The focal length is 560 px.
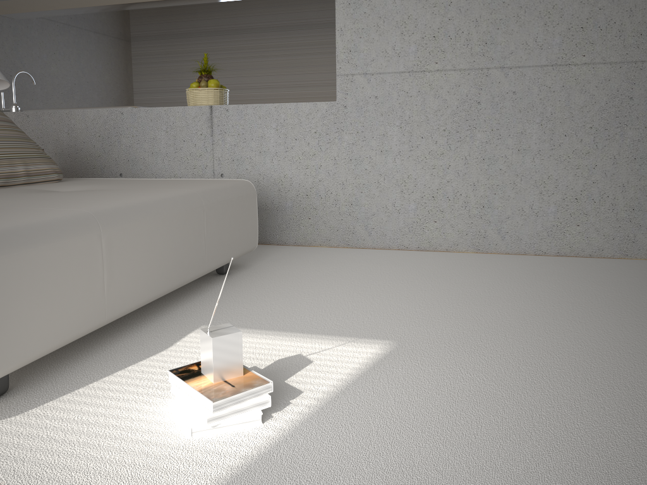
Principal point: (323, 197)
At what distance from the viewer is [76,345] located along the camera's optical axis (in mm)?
2100

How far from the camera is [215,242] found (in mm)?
2847

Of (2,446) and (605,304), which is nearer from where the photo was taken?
(2,446)

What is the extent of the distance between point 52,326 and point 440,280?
1.92m

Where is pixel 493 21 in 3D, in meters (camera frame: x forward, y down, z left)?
(3.49, -1.10, -1.06)

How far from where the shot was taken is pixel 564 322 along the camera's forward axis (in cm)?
228

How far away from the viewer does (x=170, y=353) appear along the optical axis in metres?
2.01

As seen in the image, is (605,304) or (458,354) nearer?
(458,354)

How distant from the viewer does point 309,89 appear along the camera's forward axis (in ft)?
26.5

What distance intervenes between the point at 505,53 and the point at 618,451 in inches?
105

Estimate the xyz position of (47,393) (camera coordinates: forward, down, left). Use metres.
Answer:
(1.70, 0.60, 0.84)

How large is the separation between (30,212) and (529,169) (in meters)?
2.82

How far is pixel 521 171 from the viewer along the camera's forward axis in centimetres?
354

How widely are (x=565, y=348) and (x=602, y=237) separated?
67.5 inches

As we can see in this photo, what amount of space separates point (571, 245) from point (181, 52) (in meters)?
6.76

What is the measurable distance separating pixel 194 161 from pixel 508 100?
7.35 feet

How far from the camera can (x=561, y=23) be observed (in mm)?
3390

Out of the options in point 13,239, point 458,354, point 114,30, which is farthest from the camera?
point 114,30

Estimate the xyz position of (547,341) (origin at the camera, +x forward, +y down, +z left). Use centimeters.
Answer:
(206, 53, -83)

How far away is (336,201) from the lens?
389 centimetres

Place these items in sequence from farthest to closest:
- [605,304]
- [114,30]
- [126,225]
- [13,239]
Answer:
[114,30] > [605,304] > [126,225] > [13,239]

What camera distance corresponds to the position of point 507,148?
355cm

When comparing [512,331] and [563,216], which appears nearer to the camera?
[512,331]
